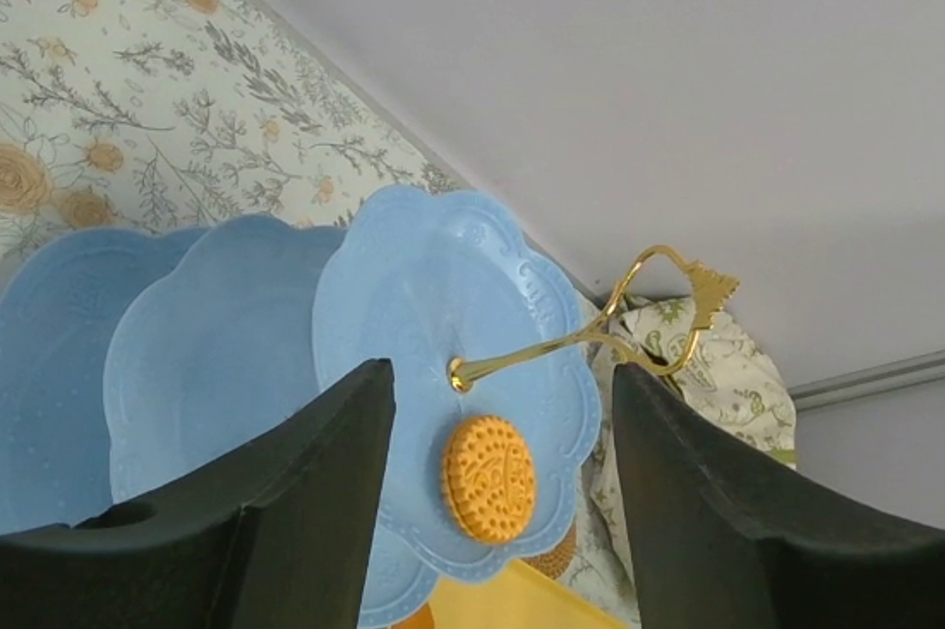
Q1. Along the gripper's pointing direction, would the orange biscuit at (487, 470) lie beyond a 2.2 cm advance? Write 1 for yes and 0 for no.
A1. 1

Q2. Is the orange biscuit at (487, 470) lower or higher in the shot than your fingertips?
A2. lower

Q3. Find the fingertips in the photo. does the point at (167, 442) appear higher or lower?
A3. lower

